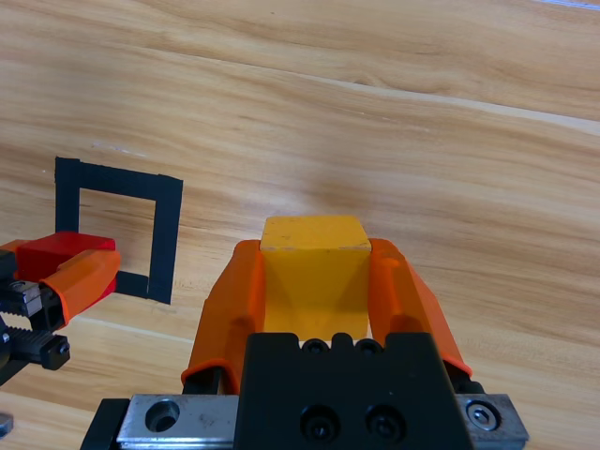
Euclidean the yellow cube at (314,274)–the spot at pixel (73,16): 26.5 centimeters
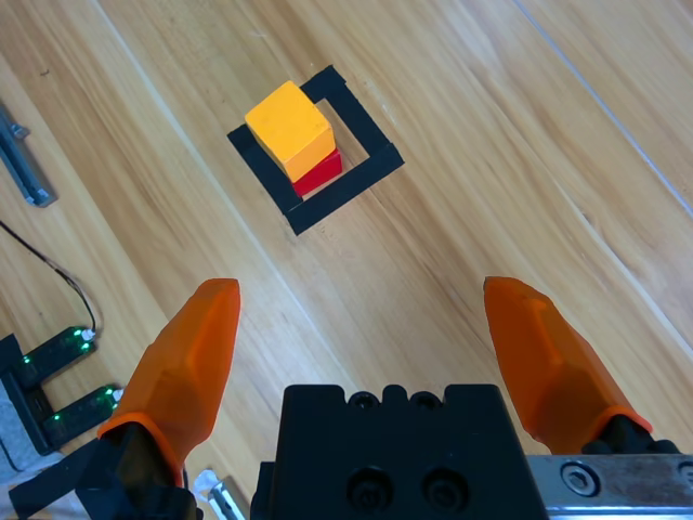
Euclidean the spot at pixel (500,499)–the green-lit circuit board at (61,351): 34.7 centimeters
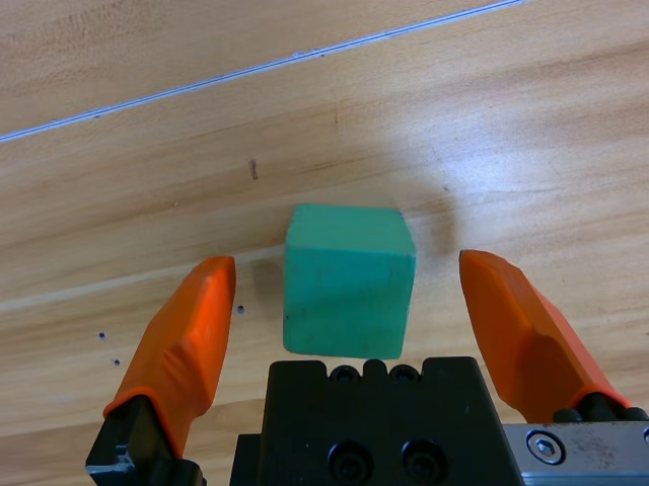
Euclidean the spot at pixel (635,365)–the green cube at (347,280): 15.3 centimeters
